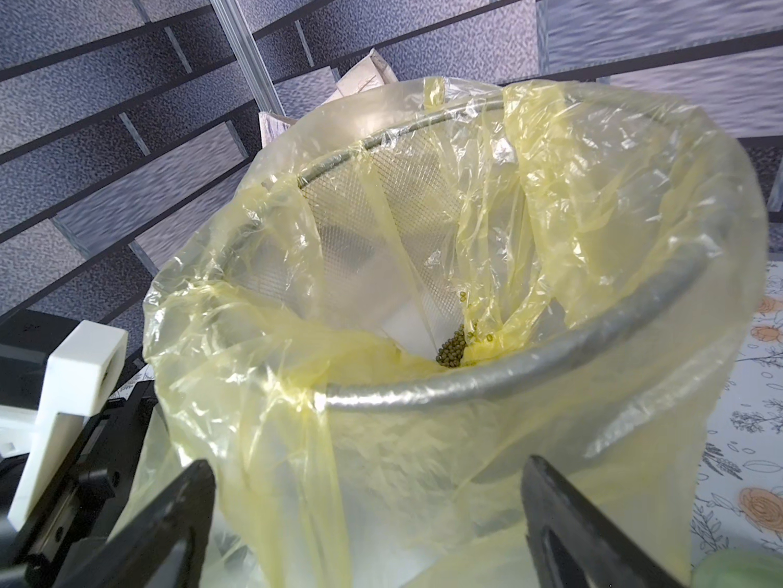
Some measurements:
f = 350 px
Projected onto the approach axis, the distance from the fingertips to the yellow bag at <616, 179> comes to 121 mm.
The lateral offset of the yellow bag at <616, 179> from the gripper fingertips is 129 mm to the right.
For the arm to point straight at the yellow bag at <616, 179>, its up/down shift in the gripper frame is 50 mm up.
